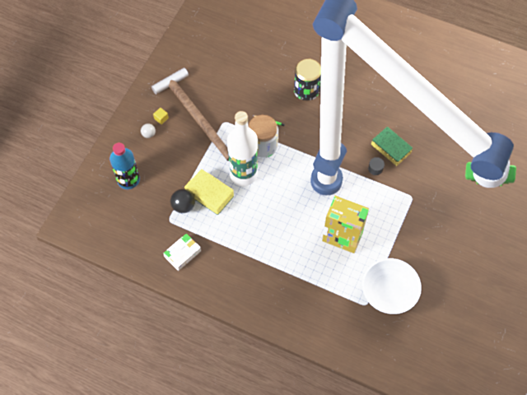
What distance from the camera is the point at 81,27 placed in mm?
3591

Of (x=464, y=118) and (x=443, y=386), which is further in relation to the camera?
(x=443, y=386)

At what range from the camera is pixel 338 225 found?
213.4 centimetres

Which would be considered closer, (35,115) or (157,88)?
(157,88)

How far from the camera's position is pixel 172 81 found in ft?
8.061

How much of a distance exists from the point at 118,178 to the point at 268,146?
0.414 meters

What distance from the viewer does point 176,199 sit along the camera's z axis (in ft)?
7.379

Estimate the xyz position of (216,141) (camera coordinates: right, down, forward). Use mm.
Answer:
(-129, -157, 2371)

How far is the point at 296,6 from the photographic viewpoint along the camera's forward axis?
2.610 m

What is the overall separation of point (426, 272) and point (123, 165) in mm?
837

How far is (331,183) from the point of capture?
2.298m

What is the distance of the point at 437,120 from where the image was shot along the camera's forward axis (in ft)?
5.612

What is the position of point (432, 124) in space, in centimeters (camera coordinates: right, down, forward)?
(48.1, -20.7, 242.3)

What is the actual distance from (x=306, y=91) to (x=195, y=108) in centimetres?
31.8

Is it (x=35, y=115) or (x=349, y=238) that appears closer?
(x=349, y=238)

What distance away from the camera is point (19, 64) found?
11.510 ft

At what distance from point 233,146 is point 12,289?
1.314 m
